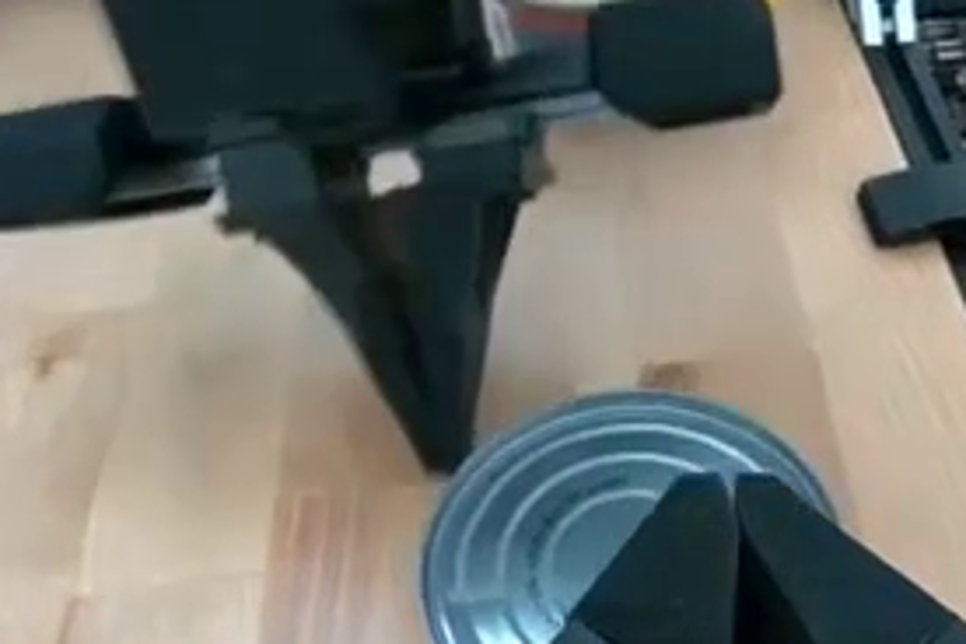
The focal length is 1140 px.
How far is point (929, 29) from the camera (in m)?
0.525
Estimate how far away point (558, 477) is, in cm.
24.0
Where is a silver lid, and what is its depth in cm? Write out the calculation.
Pixel: (554, 491)
Edges: (428, 604), (757, 425)
Span in pixels = sqrt((757 - 428)^2 + (604 - 425)^2) = 375 px
Actual span ≈ 7.8 cm
Depth = focal length * actual span / span in pixels = 1140 * 7.8 / 375 = 23.7 cm
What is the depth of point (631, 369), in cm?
30.3
